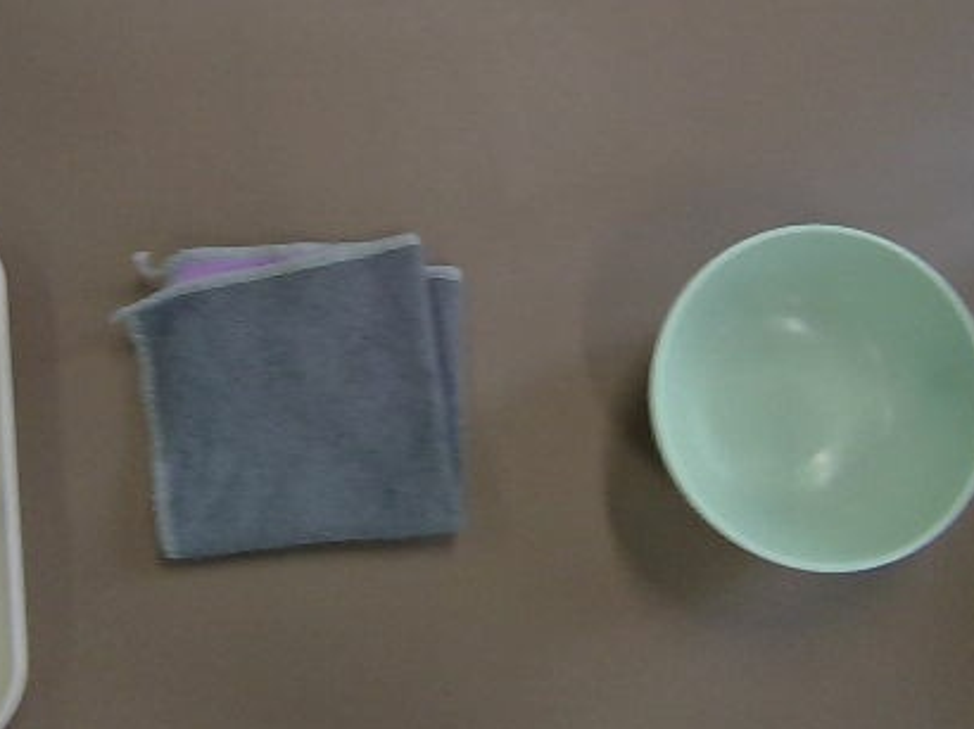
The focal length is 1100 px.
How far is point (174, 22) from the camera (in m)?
0.499
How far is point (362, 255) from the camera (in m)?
0.474
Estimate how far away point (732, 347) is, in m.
0.468
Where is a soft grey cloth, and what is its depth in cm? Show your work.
Location: (295, 362)
Opposite edges: (145, 407), (458, 386)
Apparent span = √((458 − 145)² + (407 − 386)²) = 314 px
True span ≈ 13.3 cm
Distance from the camera = focal length × true span / apparent span = 1100 × 13.3 / 314 = 46.6 cm
